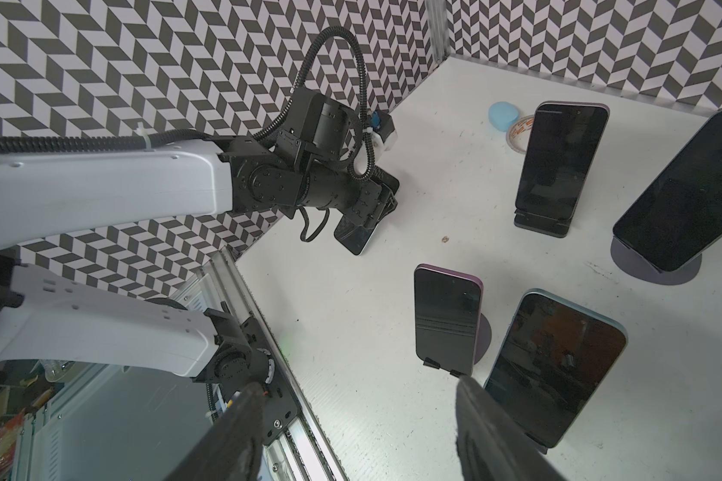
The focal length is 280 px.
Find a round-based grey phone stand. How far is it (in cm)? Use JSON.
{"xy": [629, 260], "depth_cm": 36.6}
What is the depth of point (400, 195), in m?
0.557
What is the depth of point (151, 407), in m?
0.532
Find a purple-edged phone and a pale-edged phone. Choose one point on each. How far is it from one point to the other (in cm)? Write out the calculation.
Purple-edged phone: pixel (448, 291), depth ≈ 29.6 cm
Pale-edged phone: pixel (563, 347), depth ≈ 23.1 cm
Difference in the image plane ≈ 7.5 cm
Depth difference = 29.6 - 23.1 = 6.5 cm
Straight-line distance = √(difference in the image plane² + depth difference²) = √(7.5² + 6.5²) = 9.9 cm
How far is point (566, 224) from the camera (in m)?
0.401
